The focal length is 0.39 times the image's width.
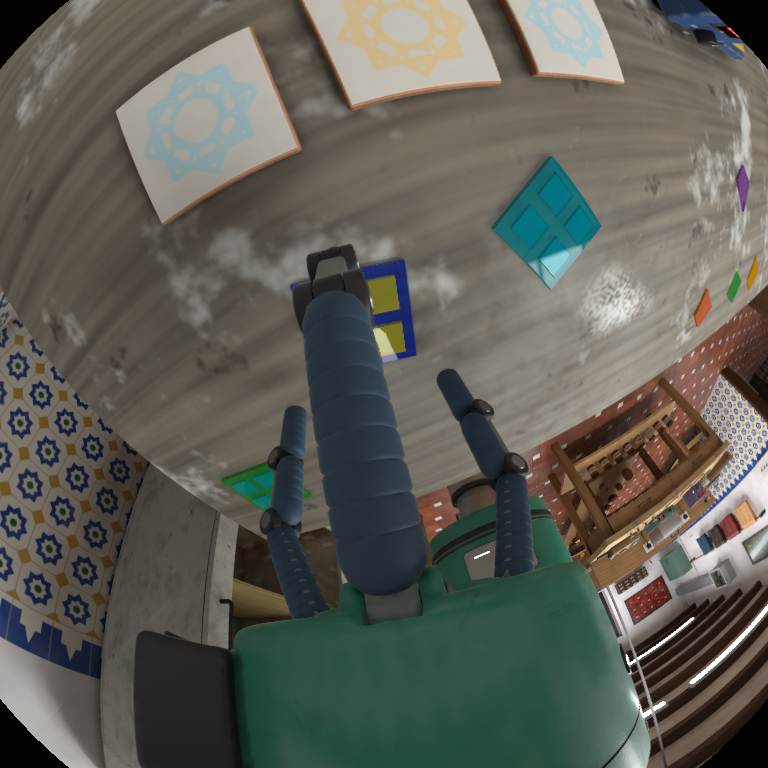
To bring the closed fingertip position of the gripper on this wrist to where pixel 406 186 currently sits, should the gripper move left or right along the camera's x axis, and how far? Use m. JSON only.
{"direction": "right", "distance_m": 0.026}

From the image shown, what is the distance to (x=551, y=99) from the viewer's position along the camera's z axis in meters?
0.107

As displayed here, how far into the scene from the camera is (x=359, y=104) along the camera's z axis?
0.104 metres

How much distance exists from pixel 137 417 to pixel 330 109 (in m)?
0.281

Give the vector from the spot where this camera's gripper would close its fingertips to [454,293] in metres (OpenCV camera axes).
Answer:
(0.060, -0.048, 0.015)

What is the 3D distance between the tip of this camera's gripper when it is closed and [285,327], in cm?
5.8

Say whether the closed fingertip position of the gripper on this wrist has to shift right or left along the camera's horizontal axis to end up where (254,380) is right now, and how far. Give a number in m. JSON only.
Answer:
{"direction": "left", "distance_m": 0.082}

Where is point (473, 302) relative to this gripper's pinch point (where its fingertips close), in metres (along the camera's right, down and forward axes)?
(0.075, -0.044, 0.021)

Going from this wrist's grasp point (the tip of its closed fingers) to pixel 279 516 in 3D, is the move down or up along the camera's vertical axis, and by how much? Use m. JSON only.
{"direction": "down", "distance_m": 0.077}

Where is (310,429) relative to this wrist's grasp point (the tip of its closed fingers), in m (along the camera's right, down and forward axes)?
(-0.049, 0.051, 0.070)

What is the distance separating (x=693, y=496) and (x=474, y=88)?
2.611 m

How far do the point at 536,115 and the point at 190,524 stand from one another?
0.892 meters

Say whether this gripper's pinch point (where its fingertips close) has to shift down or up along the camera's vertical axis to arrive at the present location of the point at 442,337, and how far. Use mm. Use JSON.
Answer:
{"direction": "up", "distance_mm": 21}

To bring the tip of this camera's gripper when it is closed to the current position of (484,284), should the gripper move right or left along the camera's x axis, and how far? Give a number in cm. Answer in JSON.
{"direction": "right", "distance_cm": 8.2}

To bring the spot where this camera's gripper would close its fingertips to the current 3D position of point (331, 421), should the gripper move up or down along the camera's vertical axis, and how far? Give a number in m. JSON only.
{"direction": "down", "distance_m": 0.019}

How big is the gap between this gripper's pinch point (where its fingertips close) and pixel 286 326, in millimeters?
58

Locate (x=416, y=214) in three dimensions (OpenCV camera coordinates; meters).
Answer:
(0.019, -0.099, 0.155)

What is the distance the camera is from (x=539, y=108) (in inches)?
4.42

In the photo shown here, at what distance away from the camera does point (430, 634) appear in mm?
31

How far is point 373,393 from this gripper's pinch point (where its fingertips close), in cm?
12.2
